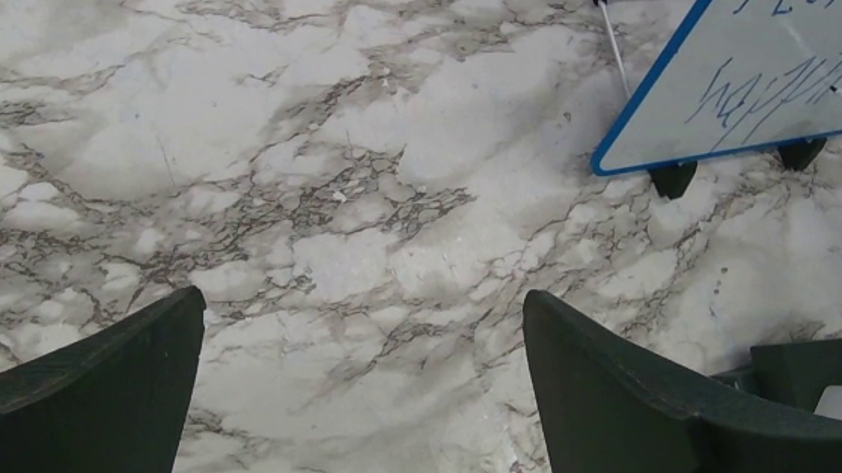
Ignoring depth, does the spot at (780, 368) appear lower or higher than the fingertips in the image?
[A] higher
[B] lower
[B] lower
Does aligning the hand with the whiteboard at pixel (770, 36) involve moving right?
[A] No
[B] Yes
[B] Yes
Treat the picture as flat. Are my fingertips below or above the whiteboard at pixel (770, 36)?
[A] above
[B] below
[B] below
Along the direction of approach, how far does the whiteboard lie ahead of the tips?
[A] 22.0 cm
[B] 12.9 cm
[A] 22.0 cm
